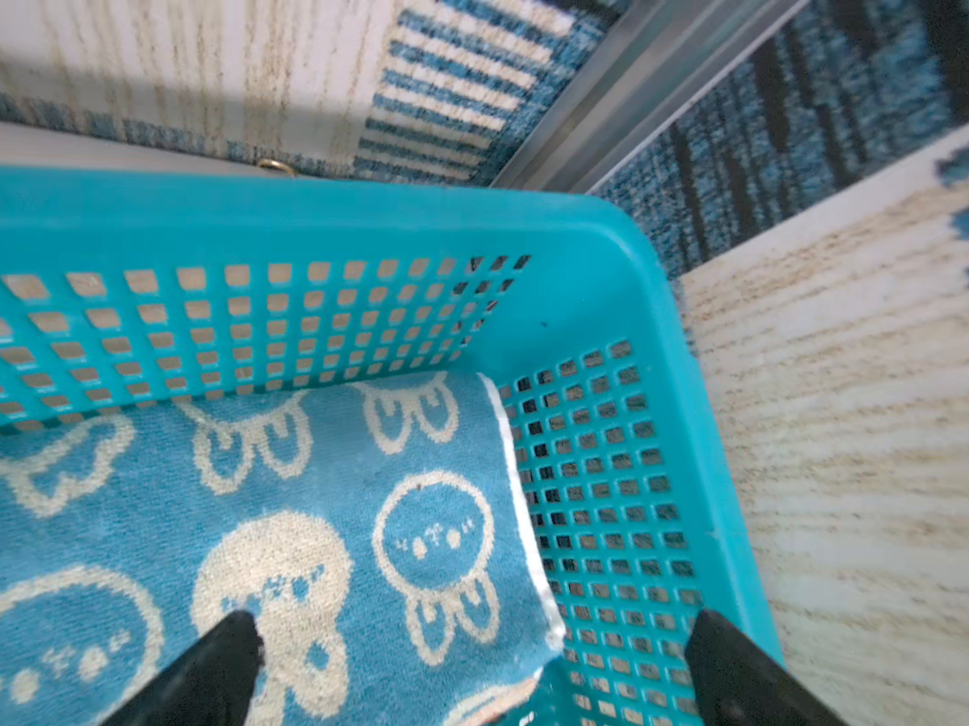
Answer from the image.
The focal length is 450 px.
<question>Which side of centre would the towel at 48,556 appear on in a copy of this photo wrongly mirrored left-to-right twice, left or right?</question>
<answer>left</answer>
<question>Assuming grippers parked at each side edge of the image and the closer one picks things up, will the right gripper pick up the teal basket at 53,298?</question>
<answer>no</answer>
